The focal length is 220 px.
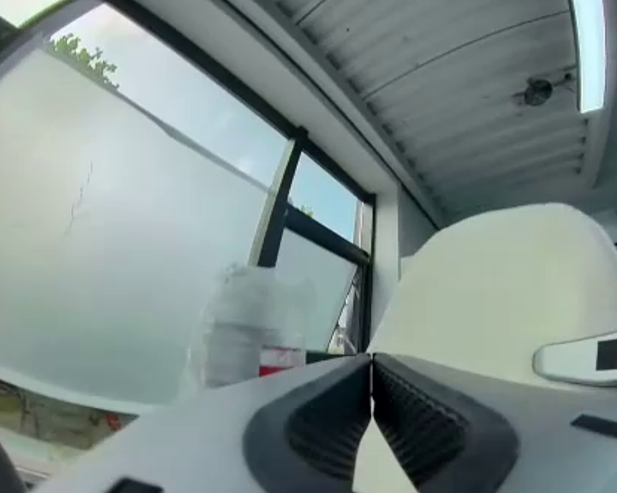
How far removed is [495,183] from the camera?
1.828 metres

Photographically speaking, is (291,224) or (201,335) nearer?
(201,335)

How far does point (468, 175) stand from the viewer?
1.851m

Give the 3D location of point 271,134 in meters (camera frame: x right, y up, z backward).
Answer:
(-0.272, 0.756, -1.476)

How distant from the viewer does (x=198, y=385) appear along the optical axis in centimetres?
41.2

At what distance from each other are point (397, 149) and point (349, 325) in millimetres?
1544

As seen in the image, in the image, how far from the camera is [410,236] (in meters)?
1.846

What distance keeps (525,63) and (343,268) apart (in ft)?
6.644

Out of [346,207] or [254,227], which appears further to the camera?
[346,207]

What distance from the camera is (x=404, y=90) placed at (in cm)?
132.7

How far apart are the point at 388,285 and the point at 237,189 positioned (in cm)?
118.5

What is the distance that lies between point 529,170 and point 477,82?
1.226 m

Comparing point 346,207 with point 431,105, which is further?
point 346,207

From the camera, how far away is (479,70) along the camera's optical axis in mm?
989

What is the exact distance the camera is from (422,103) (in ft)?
4.505

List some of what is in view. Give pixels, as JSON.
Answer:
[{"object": "cushion", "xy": [516, 285]}]

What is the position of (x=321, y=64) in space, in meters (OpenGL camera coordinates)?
(0.022, 1.155, -1.212)

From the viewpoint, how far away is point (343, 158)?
174.5 cm
